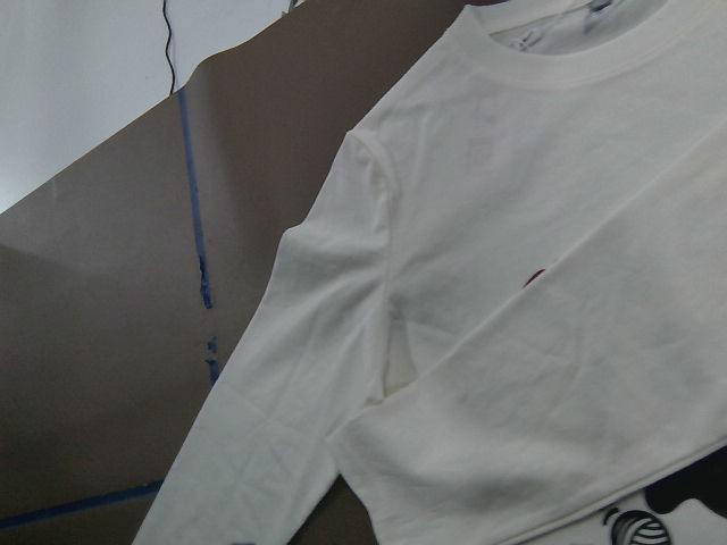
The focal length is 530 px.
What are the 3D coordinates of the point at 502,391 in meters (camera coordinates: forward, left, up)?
(0.340, -0.089, -0.078)

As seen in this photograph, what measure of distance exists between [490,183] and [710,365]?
175mm

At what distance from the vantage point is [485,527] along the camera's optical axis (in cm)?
33.0

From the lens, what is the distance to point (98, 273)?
0.587 m

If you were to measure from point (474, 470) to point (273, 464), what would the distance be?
0.169 m

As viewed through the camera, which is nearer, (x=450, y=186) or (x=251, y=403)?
(x=450, y=186)

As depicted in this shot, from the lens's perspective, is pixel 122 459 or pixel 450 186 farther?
pixel 122 459

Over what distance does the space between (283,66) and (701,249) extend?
38.3cm

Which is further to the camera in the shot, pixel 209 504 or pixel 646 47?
pixel 209 504

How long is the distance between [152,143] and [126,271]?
14.5 cm

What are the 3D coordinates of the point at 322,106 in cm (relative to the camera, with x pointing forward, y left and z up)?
(46.7, 3.8, 14.7)

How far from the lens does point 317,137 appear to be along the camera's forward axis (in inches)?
18.24

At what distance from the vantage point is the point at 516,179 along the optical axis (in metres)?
0.364

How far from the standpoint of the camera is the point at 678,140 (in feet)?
1.044

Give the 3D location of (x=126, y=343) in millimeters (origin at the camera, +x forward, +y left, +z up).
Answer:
(540, 245, -75)

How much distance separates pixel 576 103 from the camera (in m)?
0.353

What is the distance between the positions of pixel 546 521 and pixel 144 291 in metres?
0.426

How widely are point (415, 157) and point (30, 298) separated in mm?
527

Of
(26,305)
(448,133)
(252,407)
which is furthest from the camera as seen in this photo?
(26,305)

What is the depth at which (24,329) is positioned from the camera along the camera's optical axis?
64.1 cm

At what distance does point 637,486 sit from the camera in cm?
29.4

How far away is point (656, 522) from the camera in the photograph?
0.944 ft

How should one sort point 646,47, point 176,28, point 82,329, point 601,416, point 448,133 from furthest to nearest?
point 176,28 > point 82,329 > point 448,133 > point 646,47 > point 601,416
